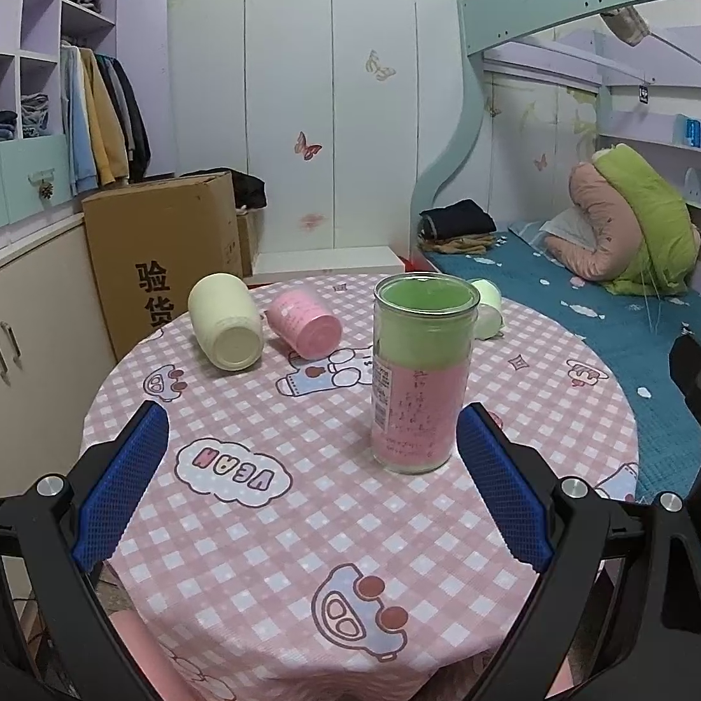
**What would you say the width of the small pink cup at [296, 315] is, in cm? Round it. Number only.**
5

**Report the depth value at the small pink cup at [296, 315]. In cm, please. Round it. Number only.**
41

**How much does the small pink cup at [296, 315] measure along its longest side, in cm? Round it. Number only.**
8

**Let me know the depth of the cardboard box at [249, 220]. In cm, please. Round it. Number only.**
157

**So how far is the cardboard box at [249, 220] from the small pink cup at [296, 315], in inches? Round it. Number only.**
49

